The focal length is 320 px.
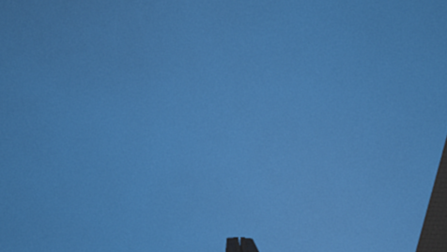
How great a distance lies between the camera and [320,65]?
0.657 ft

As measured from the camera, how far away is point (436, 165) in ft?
0.744

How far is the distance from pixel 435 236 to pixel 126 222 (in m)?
1.475

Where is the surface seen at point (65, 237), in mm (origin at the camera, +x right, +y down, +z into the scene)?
(-108, 76, 212)

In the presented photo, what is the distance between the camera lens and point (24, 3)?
0.173m

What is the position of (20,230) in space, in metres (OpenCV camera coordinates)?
(-0.137, 0.071, 0.207)

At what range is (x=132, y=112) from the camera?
0.195 meters

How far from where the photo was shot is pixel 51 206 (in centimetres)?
20.5

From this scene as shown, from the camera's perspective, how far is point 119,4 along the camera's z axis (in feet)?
0.585

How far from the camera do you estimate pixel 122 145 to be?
0.200m

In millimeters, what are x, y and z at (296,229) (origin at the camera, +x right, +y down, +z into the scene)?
(52, 73, 229)

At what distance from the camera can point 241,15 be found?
187 mm

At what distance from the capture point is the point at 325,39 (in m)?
0.196

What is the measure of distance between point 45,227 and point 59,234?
0.011 meters
